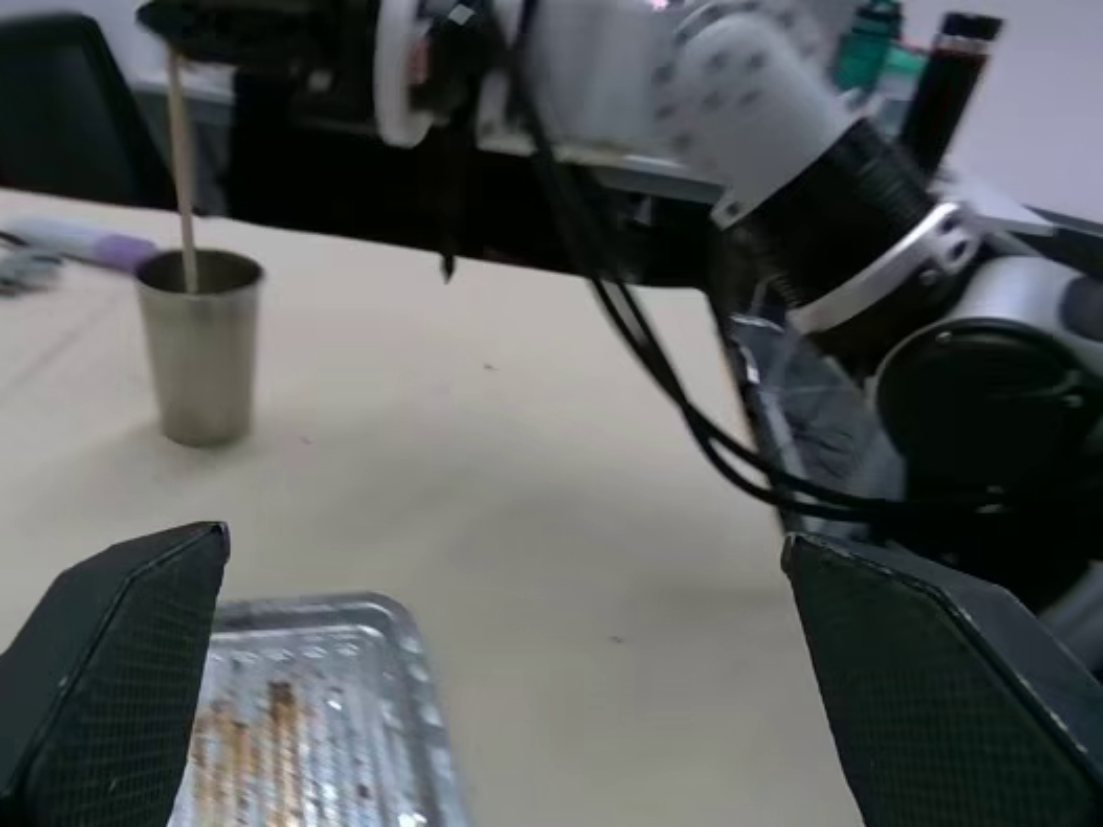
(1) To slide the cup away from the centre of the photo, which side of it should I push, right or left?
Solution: right
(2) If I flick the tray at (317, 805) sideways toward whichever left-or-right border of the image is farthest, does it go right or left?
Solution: right
